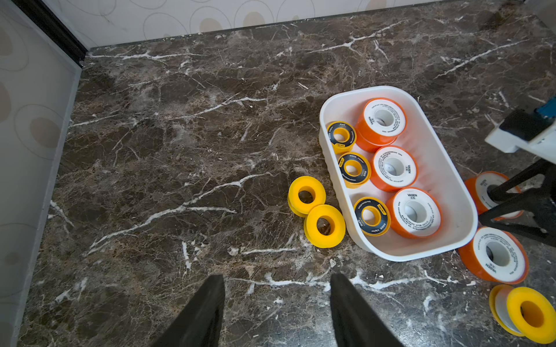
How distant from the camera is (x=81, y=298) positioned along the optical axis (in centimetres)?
27.8

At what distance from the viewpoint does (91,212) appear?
0.321 meters

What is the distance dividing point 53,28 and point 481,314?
0.907 meters

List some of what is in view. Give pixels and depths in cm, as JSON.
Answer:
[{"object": "white storage box", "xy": [436, 141], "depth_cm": 28.8}, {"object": "orange-rimmed spool", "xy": [481, 183], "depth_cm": 31.0}]

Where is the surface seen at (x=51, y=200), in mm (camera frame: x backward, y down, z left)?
(-330, 43, 381)

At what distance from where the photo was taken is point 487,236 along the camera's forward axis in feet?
0.922

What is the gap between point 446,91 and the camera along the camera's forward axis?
40.7cm

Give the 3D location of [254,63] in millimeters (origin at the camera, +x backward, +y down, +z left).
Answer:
(-437, -229, 49)

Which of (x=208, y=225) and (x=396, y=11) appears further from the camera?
(x=396, y=11)

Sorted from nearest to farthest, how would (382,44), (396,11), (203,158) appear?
(203,158), (382,44), (396,11)

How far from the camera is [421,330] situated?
0.858 ft

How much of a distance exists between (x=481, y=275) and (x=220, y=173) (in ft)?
1.372

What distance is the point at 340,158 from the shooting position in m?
0.331

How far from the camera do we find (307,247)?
0.981 ft

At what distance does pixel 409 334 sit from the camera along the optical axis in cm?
26.0

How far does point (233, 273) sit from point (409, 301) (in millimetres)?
252

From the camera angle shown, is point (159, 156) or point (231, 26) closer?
point (159, 156)

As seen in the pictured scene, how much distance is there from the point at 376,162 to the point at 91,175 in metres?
0.491
